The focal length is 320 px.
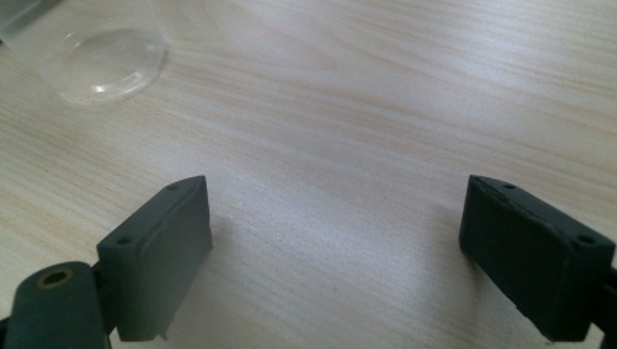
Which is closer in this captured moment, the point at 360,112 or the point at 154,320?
the point at 154,320

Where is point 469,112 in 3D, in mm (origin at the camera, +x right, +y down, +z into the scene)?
(68, -26, 131)

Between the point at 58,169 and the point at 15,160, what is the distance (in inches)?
0.72

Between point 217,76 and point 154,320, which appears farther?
point 217,76

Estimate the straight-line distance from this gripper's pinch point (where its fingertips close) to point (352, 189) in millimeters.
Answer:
8

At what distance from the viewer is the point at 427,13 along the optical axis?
0.161 meters

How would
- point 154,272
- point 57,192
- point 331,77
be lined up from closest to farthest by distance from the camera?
point 154,272, point 57,192, point 331,77

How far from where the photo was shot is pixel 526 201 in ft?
0.236

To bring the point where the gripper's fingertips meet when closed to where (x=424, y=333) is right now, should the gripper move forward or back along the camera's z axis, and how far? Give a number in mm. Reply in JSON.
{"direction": "back", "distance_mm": 20}

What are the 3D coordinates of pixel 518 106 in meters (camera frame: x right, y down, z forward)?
(0.090, -0.029, 0.133)

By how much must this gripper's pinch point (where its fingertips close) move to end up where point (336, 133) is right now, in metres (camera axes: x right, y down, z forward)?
(0.003, -0.025, 0.014)

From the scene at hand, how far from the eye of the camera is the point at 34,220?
4.28 inches

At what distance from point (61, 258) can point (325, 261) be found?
8.6 centimetres

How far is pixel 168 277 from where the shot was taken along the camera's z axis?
71 millimetres

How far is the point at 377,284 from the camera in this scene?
0.099 meters

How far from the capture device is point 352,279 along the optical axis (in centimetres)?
10.0

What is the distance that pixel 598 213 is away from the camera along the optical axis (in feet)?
0.363

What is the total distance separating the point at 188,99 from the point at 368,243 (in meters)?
0.094

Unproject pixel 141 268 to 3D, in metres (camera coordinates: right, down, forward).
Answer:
(-0.032, 0.018, 0.061)

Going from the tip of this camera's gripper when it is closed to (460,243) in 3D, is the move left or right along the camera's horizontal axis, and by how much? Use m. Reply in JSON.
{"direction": "right", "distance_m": 0.041}

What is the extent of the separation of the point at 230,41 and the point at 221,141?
0.058 m

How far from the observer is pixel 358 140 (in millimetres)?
125

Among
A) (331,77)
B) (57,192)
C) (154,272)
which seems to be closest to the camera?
(154,272)

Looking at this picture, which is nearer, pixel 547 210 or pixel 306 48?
pixel 547 210

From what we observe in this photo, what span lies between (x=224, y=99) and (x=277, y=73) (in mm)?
26

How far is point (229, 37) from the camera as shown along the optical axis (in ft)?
0.501

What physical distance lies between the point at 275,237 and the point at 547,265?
0.073 metres
